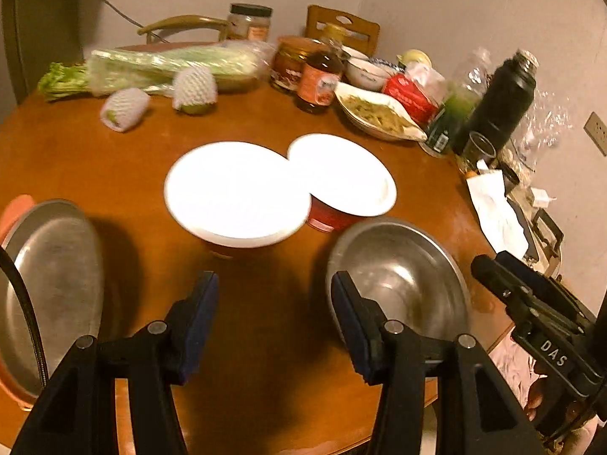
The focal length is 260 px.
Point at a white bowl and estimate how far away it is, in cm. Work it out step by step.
Position in the image: (232, 193)
Edges: (164, 195), (309, 195)
Size in the image = 309 − 164 = 145 px
Real size ≈ 11.0 cm
Distance from the camera = focal length × real size ÷ size in the image = 260 × 11.0 ÷ 145 = 19.7 cm
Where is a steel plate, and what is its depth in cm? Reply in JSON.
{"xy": [65, 235], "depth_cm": 14.1}
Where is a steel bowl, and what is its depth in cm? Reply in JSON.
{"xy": [396, 266], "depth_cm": 23.0}
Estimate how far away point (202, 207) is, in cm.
18.1
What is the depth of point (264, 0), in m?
1.012
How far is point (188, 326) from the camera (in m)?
0.077
